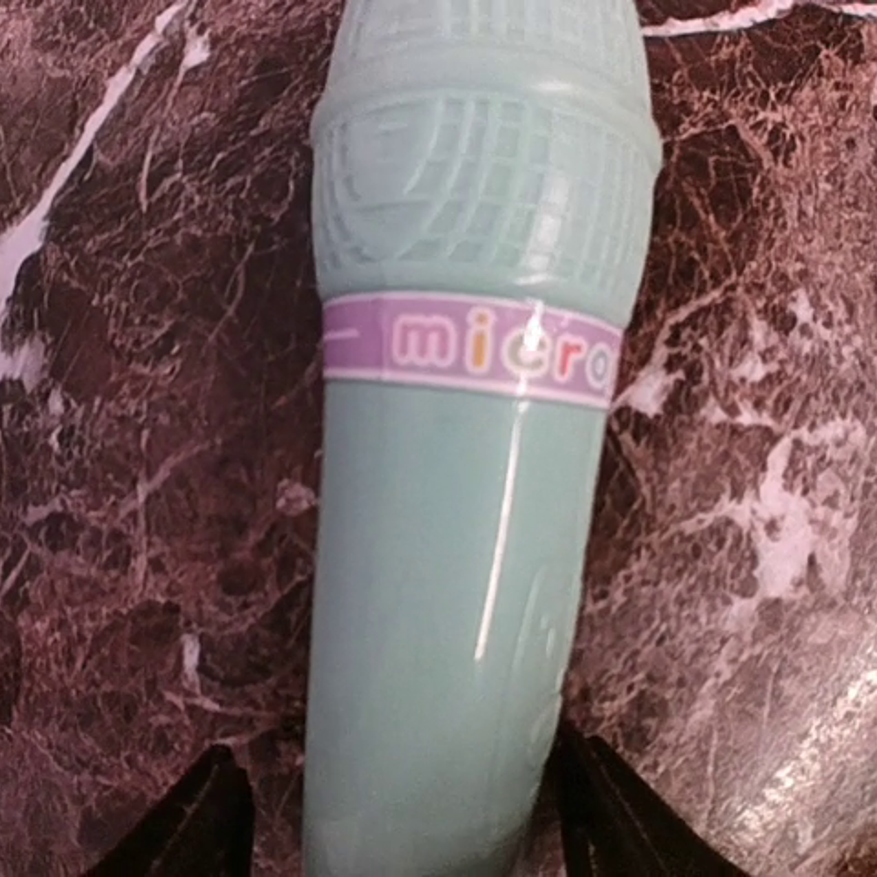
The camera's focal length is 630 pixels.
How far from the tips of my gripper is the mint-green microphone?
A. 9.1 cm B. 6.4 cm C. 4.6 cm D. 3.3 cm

A

